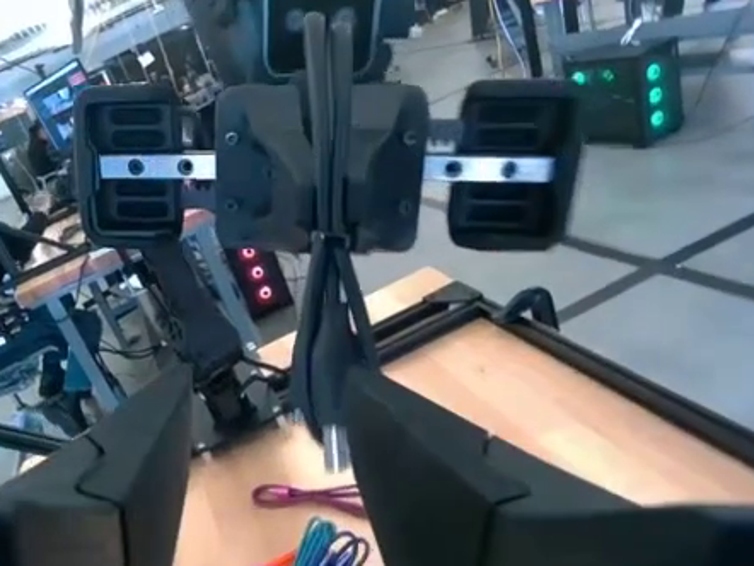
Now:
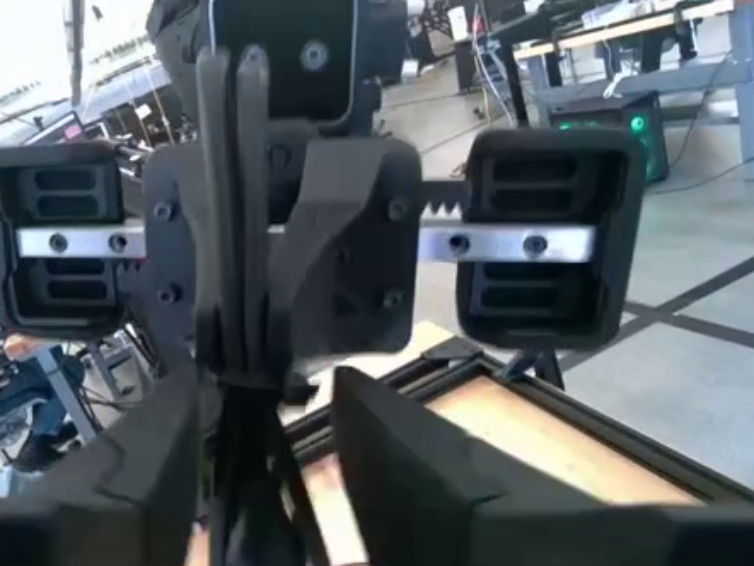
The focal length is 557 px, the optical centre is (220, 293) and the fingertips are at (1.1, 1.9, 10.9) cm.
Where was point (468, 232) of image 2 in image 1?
[460, 160]
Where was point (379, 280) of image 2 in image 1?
[396, 191]
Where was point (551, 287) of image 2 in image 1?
[520, 205]
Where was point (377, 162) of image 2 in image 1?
[399, 102]
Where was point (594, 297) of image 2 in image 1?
[552, 211]
